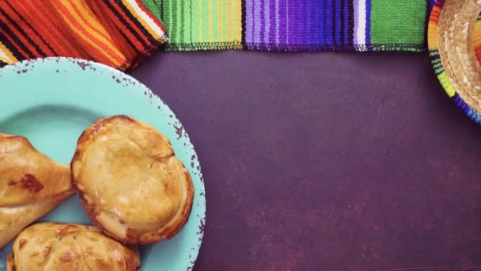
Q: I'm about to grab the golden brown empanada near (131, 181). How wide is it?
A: 9.2 centimetres
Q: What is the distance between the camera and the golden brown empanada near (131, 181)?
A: 68.8 centimetres
